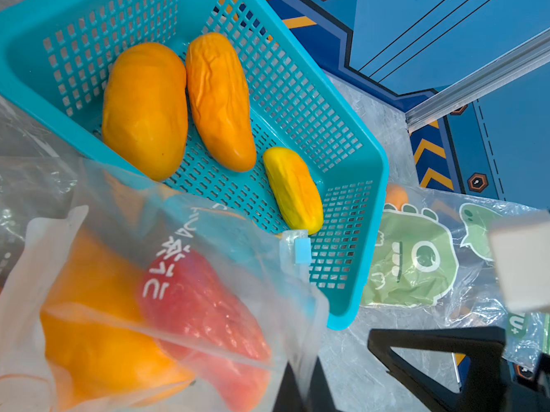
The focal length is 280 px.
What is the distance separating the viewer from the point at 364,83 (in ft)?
2.08

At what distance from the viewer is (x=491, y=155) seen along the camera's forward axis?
1.991 feet

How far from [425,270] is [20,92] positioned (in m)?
0.45

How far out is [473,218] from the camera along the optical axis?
1.380ft

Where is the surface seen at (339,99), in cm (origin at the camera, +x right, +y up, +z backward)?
(8.8, 13.4, -36.9)

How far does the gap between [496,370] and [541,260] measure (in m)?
0.10

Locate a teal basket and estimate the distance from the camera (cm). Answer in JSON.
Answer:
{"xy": [4, 42], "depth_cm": 18.8}

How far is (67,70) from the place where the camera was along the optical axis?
244 mm

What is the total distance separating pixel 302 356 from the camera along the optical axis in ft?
0.28

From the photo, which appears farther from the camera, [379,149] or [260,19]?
[379,149]

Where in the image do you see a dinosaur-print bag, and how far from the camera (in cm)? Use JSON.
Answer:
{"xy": [412, 260], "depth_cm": 39.1}

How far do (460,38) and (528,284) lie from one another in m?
0.63

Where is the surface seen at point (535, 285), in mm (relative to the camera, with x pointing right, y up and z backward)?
(86, -25, -82)

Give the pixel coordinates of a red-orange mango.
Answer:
(200, 306)

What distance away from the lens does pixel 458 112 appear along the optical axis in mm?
676

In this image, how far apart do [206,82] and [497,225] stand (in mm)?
304

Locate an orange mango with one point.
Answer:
[96,337]

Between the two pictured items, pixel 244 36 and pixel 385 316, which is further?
pixel 385 316

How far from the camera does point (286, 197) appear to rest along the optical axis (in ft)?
1.19

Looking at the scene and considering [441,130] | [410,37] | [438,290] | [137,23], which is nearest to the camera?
[137,23]

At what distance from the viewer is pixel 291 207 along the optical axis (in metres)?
0.36
